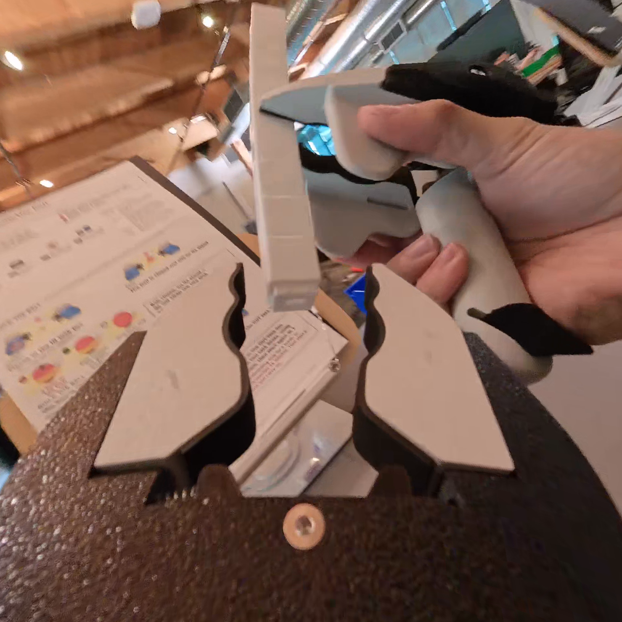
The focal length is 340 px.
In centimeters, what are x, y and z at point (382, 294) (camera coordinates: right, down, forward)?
(2.3, -0.6, 10.7)

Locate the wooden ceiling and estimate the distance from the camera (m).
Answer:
(56,22), 2.489 m

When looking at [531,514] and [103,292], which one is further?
[103,292]

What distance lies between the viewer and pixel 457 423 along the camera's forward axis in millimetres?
69

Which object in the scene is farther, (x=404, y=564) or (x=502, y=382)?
(x=502, y=382)

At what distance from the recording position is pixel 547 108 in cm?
13.8

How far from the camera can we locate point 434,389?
76mm

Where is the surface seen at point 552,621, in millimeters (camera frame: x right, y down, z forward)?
(29, 37, 43)

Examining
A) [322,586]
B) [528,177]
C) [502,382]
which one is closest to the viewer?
[322,586]

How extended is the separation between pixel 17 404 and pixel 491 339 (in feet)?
1.31

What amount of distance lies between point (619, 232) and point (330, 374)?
29.6 centimetres

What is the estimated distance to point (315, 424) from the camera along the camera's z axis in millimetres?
503

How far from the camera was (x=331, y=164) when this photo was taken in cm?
17.7

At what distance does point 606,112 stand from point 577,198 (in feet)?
3.86

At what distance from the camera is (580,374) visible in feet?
1.08

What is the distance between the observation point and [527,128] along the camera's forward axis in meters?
0.12

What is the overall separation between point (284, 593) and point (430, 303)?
0.08 m

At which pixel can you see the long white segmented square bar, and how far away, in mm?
(282,196), 135 mm

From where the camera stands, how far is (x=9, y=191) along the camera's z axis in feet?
13.99
